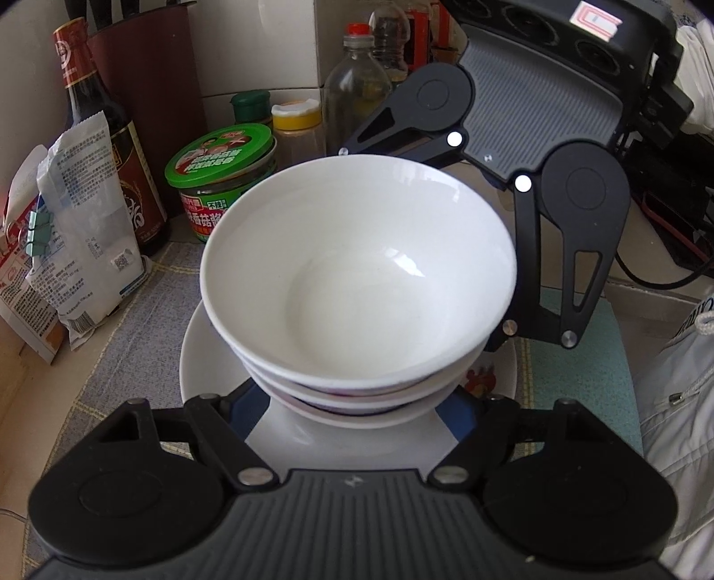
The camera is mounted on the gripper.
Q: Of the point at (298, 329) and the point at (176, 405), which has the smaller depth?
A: The point at (298, 329)
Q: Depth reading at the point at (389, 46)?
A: 12.1 inches
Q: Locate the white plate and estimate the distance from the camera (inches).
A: (201, 357), 6.6 inches
